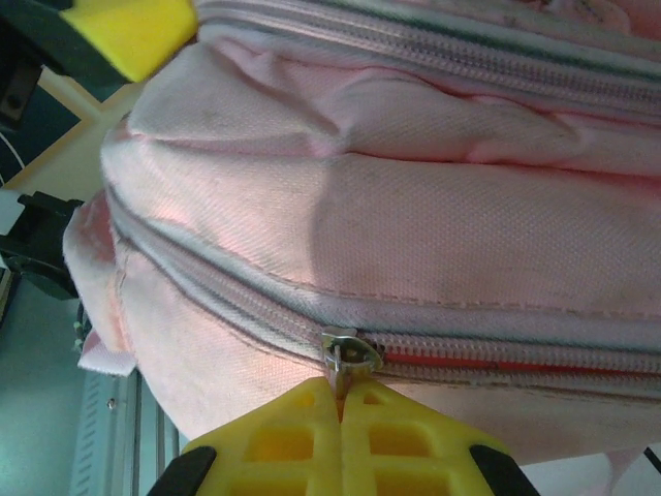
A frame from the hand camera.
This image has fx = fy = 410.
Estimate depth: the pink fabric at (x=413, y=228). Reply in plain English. The pink fabric at (x=413, y=228) is at a depth of 90 millimeters.
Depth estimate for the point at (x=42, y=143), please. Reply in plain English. Along the camera's viewing axis, the point at (x=42, y=143) is 636 millimeters out.
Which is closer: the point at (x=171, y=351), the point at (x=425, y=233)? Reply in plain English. In the comparison between the point at (x=171, y=351) and the point at (x=425, y=233), the closer to the camera is the point at (x=425, y=233).
